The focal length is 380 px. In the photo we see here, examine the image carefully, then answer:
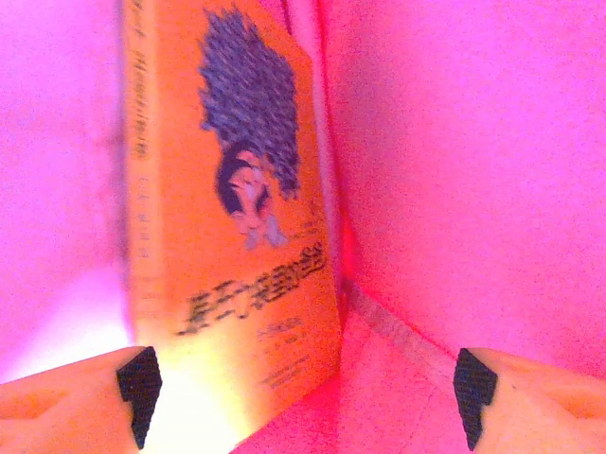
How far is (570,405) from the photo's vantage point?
2.82 inches

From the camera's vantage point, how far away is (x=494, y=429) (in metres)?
0.08

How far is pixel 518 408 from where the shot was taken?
69 mm

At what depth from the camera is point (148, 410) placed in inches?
3.51

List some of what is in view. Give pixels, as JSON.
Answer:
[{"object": "orange book", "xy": [232, 236]}]

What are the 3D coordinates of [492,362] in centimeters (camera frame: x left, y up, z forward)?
(-4.2, -2.9, 8.0)

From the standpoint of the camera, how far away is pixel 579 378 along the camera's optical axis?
7.3cm

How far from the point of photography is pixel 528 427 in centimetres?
6.6

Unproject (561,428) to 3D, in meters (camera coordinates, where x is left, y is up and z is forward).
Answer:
(-0.041, -0.032, 0.059)

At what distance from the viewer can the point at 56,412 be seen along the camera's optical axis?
2.43 inches

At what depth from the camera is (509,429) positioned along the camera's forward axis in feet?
0.24

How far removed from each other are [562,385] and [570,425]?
15 millimetres

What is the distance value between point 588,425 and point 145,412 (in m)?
0.09

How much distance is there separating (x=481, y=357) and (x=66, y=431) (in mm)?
82
